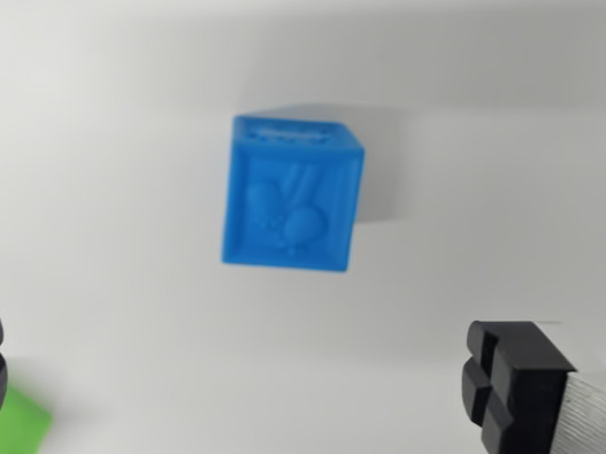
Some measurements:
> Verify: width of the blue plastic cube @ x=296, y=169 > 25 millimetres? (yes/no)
yes
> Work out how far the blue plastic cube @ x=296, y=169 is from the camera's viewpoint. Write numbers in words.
two hundred thirty-six millimetres
